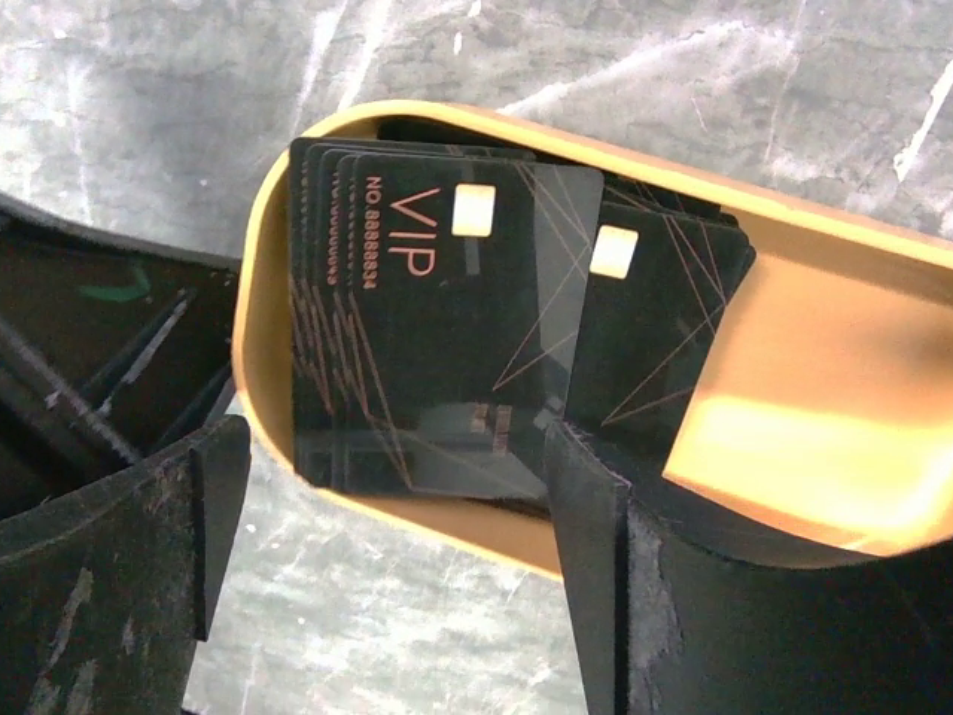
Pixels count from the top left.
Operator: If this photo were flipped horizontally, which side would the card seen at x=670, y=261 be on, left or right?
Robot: Left
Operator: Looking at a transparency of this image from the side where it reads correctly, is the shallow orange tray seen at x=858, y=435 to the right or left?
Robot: Right
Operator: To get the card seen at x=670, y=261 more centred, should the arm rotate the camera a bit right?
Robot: Yes
